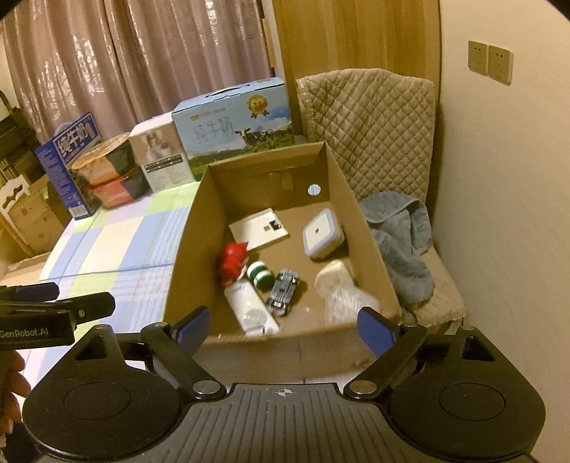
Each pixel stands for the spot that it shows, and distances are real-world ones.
What's the as-the-crow-flies distance from the spot at <446, 205> to the spot at <167, 33>? Roughly is fine. Answer in a sentence. -> The direct distance between the spot at <446, 205> and the spot at <167, 33> works out to 166 cm.
Which one is closer up, the spot at <167, 33> or the spot at <272, 263>? Answer in a sentence. -> Weighing the spot at <167, 33> against the spot at <272, 263> for camera distance, the nearer is the spot at <272, 263>.
Out of the spot at <372, 100> and the spot at <409, 188>, which is closer in? Answer in a sentence. -> Between the spot at <372, 100> and the spot at <409, 188>, the one more in the foreground is the spot at <372, 100>.
How distant is the spot at <362, 101> from the spot at <499, 138>? Roughly is fine. Answer in a sentence. -> The actual distance between the spot at <499, 138> and the spot at <362, 101> is close to 39 cm.
Compute the norm of the vector from the spot at <372, 100> to the spot at <409, 188>. Roughly is fine. Answer in a sentence. -> A string stretched from the spot at <372, 100> to the spot at <409, 188> would measure 32 cm.
Is it the spot at <446, 205> or the spot at <499, 138> that's farther from the camera? Answer in a sentence. -> Of the spot at <446, 205> and the spot at <499, 138>, the camera is farther from the spot at <446, 205>.
What's the depth of the spot at <362, 101> in this frame? Roughly is fine. Answer in a sentence. -> In this image, the depth of the spot at <362, 101> is roughly 64 cm.
